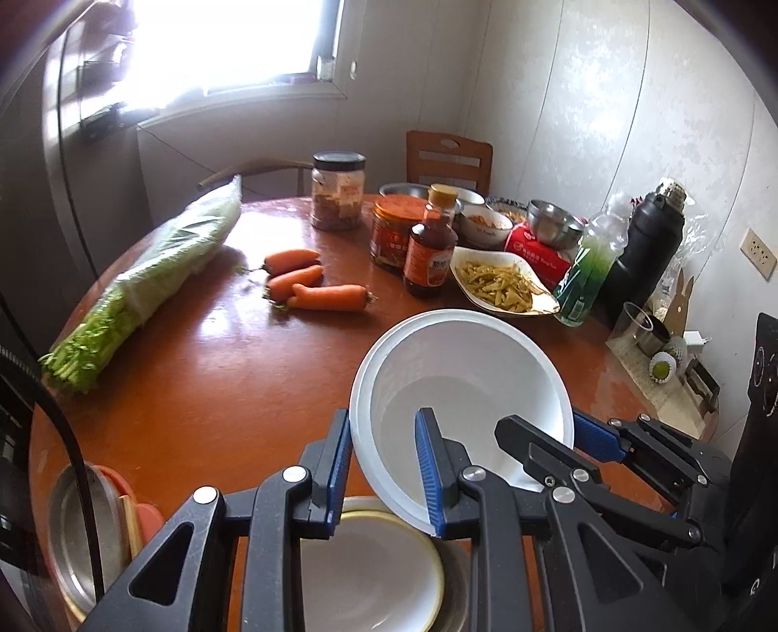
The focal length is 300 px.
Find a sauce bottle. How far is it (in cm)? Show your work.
Location: (433, 237)
Edge pixels: (410, 234), (453, 246)
Apparent size = sqrt((453 - 410)^2 + (246 - 234)^2) = 45 px
True size: about 5.8 cm
Depth = focal length * true size / apparent size = 300 * 5.8 / 45 = 38.7 cm
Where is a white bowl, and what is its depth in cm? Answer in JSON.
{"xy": [463, 363], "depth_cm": 16.5}
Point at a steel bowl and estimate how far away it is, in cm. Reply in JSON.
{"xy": [552, 224], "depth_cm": 42.5}
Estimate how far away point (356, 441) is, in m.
0.108
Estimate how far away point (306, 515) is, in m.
0.067
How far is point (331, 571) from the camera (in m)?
0.170
